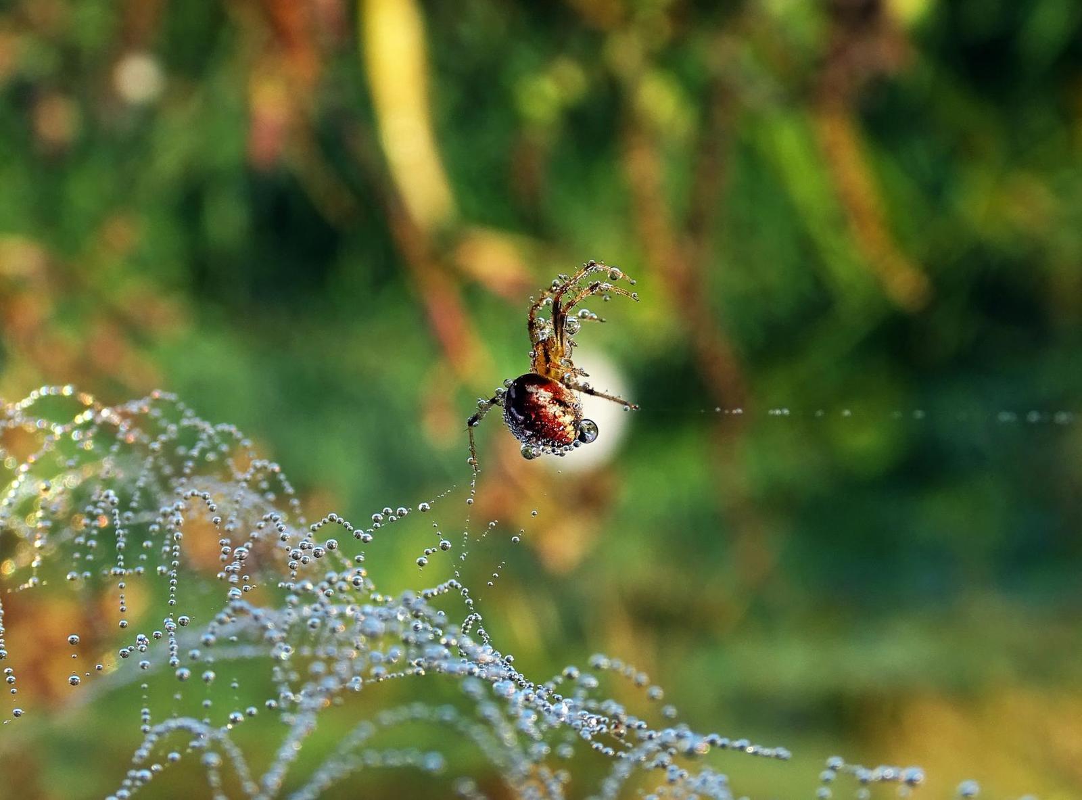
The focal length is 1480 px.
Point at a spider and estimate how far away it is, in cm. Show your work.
Pixel: (553, 370)
Opposite edges: (523, 455), (594, 262)
Apparent size = sqrt((594 - 523)**2 + (455 - 262)**2) = 206 px
Physical size ~ 1.1 cm
Distance = focal length * physical size / apparent size = 1480 * 1.1 / 206 = 7.9 cm
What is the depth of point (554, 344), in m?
0.080
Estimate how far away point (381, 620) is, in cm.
9.7
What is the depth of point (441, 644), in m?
0.100
